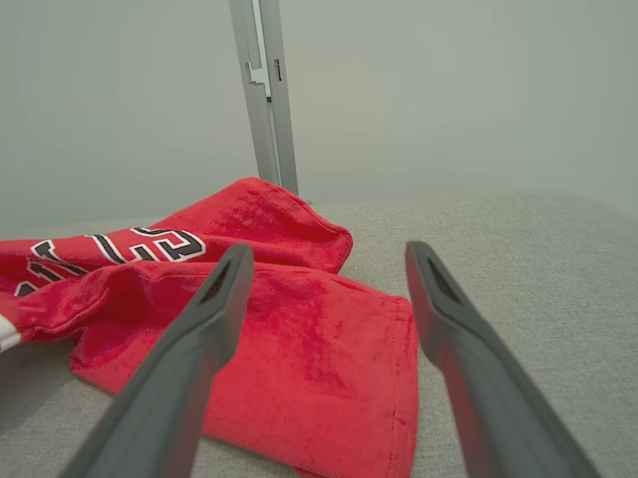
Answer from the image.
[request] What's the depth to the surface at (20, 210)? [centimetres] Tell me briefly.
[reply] From the lens, the surface at (20, 210) is about 76.6 cm away.
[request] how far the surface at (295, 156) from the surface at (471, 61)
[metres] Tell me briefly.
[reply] Measured point to point, the surface at (295, 156) and the surface at (471, 61) are 0.347 m apart.
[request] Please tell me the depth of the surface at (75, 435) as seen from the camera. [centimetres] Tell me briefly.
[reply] The surface at (75, 435) has a depth from the camera of 21.5 cm.
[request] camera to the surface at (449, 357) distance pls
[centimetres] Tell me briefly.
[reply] Measured from the camera, the surface at (449, 357) is 8.0 cm away.
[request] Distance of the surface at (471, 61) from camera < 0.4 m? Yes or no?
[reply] no
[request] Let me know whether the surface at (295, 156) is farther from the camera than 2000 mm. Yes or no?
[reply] no
